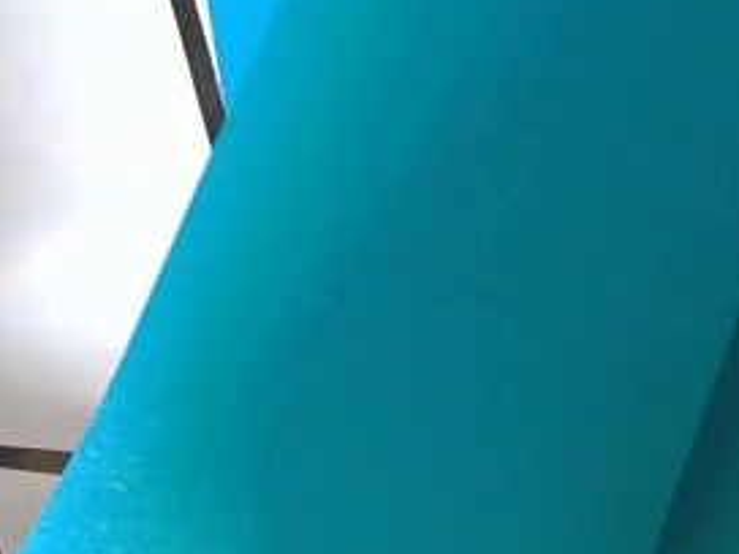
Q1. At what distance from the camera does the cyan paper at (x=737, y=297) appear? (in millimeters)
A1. Depth: 69 mm.

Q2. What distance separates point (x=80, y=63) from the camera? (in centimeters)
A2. Roughly 12.6 cm from the viewpoint.

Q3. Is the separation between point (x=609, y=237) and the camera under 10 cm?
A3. yep

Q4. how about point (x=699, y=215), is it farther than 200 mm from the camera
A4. nope

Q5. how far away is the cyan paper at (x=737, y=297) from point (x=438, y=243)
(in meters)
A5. Close to 0.020 m.

